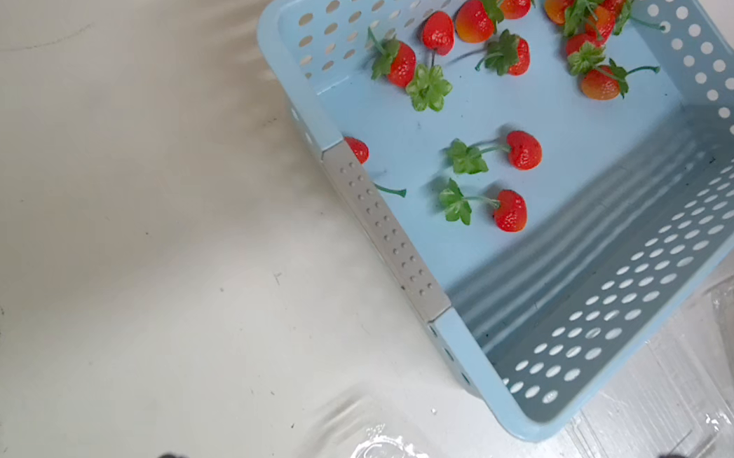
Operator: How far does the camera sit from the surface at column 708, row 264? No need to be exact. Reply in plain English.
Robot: Looks like 0.21 m.
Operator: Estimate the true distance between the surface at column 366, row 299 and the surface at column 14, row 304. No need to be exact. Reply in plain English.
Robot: About 0.17 m apart.
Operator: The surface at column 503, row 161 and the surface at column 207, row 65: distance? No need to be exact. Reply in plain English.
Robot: I get 0.19 m.
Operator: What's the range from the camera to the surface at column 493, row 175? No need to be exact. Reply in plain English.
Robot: 0.30 m from the camera.
